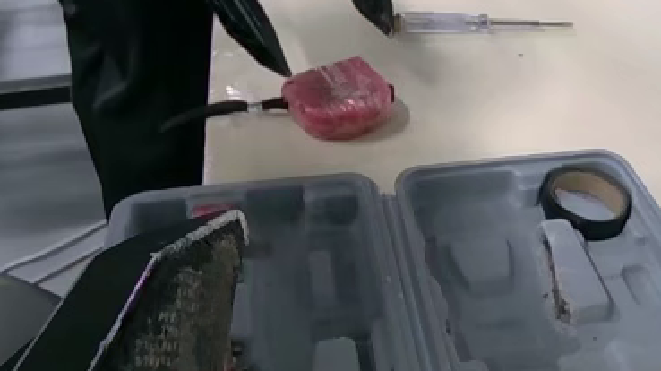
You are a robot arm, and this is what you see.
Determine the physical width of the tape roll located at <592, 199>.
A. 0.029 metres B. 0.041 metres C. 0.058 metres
B.
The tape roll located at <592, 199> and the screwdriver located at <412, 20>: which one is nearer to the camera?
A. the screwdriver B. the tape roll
B.
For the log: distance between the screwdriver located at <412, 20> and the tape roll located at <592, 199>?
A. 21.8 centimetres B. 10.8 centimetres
A.
